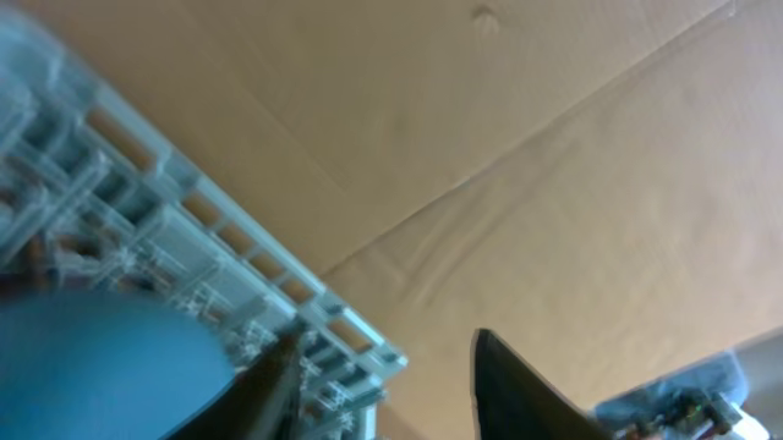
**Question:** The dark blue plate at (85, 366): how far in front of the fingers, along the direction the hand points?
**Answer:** 1.6 inches in the pointing direction.

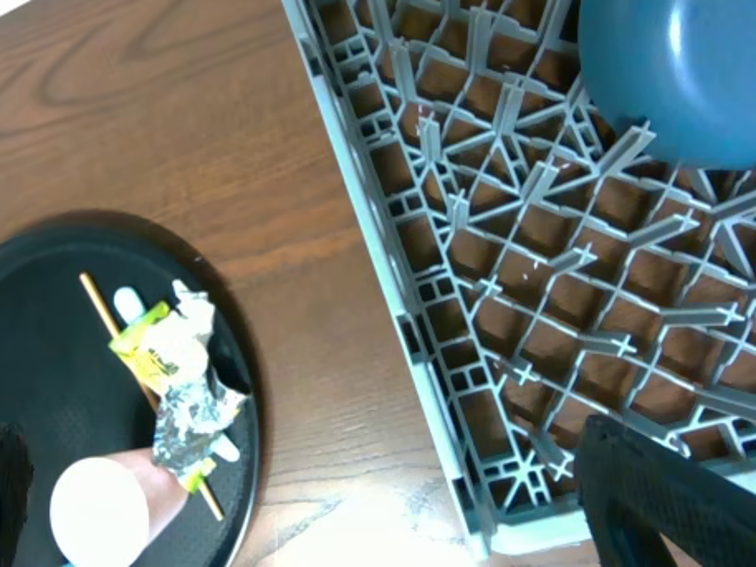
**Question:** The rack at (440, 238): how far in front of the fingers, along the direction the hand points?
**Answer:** 11.6 inches in the pointing direction.

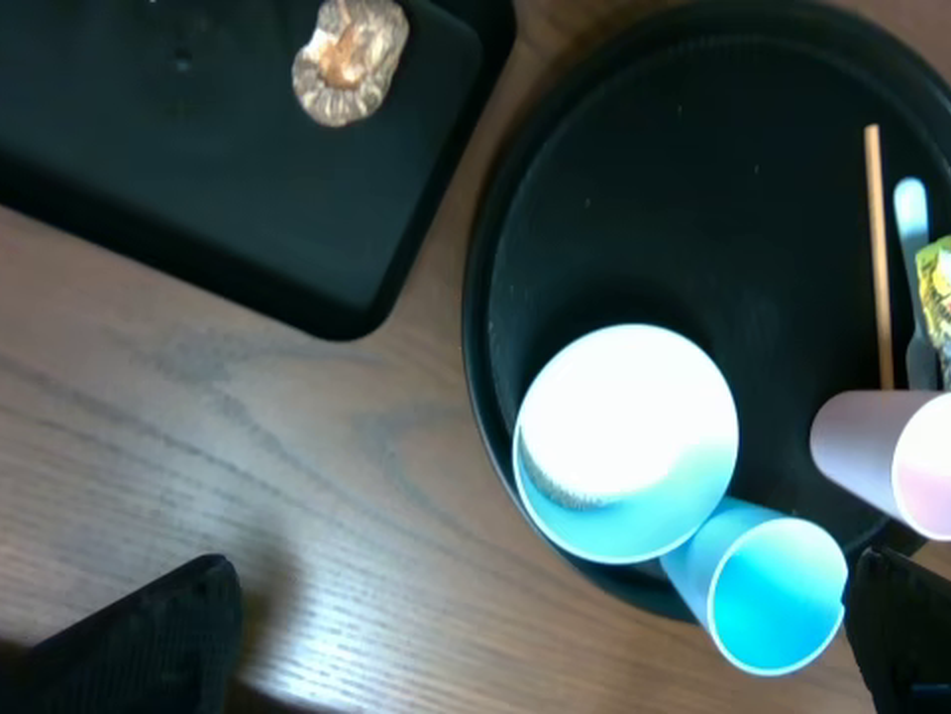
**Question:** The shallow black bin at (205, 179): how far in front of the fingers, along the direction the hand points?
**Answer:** 9.5 inches in the pointing direction.

